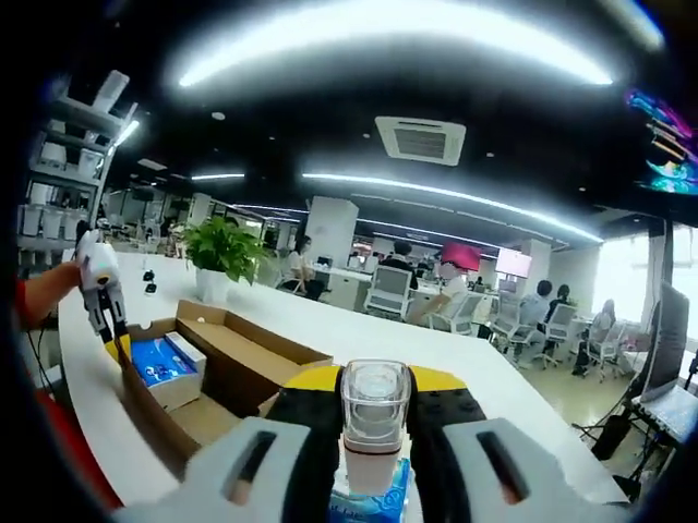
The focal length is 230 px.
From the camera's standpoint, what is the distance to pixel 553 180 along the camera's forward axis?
7.209ft

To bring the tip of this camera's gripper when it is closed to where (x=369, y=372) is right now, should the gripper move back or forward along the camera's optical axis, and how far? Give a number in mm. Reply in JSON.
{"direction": "back", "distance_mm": 32}

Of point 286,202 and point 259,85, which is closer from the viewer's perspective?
point 259,85

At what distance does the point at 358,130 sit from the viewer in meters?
2.48

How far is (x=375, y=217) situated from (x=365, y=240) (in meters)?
0.50

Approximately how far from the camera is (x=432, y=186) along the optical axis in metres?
3.54

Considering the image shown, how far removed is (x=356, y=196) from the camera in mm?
4532

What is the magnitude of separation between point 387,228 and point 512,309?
9.220 feet

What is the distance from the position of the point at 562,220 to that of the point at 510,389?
14.358 ft

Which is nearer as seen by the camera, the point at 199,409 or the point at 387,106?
the point at 199,409

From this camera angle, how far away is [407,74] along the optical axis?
1.46 metres

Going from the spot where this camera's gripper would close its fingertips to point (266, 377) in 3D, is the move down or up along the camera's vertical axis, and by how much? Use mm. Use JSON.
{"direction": "down", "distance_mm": 99}

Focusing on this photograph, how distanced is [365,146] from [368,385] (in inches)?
125.81

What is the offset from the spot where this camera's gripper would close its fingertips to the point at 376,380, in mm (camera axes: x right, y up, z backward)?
(-7, 5, 36)

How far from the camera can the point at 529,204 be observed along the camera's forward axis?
10.090 ft

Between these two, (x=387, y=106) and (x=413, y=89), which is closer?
(x=413, y=89)

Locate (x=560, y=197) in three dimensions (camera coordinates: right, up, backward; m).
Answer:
(2.945, 1.038, -2.480)

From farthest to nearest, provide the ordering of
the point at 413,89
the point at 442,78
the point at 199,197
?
the point at 199,197 > the point at 413,89 > the point at 442,78

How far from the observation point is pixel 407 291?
103.77 inches

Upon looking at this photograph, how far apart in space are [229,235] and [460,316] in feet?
8.14

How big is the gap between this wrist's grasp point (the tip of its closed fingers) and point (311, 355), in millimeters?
339

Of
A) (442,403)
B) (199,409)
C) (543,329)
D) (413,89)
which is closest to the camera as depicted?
(442,403)

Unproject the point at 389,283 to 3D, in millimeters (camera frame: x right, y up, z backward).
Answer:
(267, -216, -2699)

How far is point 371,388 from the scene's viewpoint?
0.09 metres

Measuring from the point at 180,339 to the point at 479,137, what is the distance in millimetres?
2847

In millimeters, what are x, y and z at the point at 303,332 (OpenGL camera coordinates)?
(-214, -227, -731)

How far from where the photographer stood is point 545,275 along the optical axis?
4.11 metres
